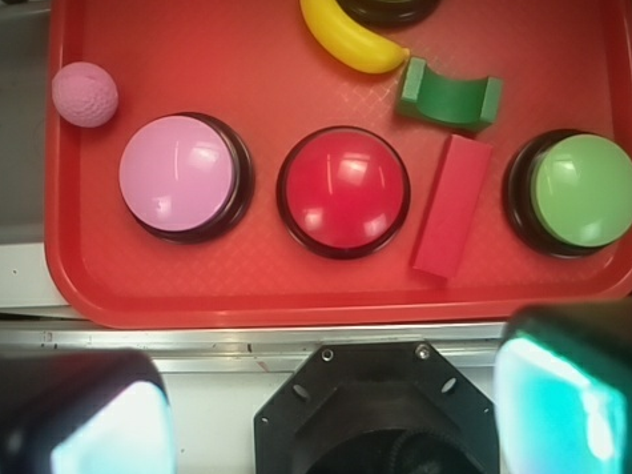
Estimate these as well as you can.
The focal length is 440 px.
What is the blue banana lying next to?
The banana is yellow, and it's next to a green block.
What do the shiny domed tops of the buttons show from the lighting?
Bright reflected highlights
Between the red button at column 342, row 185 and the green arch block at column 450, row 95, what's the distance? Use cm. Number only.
9.6
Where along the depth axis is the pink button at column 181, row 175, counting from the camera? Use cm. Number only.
26.0
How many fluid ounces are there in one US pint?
16 fluid ounces
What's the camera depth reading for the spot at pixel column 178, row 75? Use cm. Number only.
29.6
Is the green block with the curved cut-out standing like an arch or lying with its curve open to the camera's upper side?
Its curved cut-out faces toward the top of the photo.
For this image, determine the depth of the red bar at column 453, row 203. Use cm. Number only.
28.1
